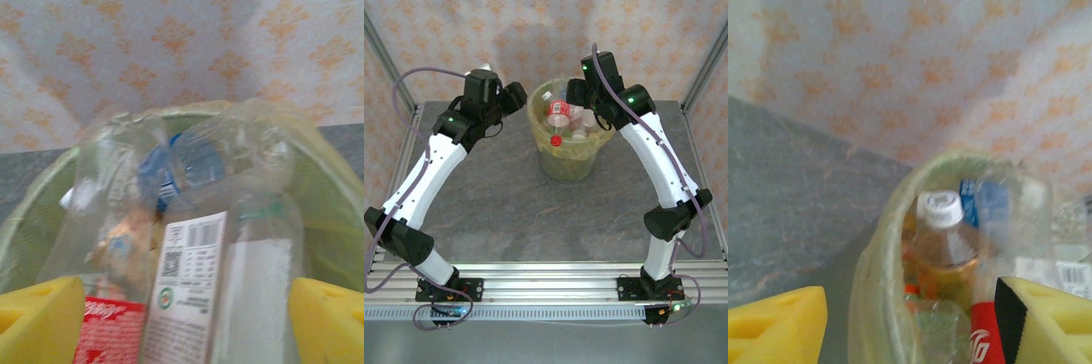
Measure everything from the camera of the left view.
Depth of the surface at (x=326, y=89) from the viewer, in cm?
Approx. 46.6 centimeters
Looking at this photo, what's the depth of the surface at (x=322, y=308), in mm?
Approx. 72 millimeters
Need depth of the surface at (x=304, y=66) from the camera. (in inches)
Approx. 16.9 inches
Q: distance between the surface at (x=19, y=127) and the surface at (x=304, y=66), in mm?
Approx. 528 millimeters
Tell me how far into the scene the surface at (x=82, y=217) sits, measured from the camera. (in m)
Approx. 0.198 meters
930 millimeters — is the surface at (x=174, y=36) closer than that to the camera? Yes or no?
Yes
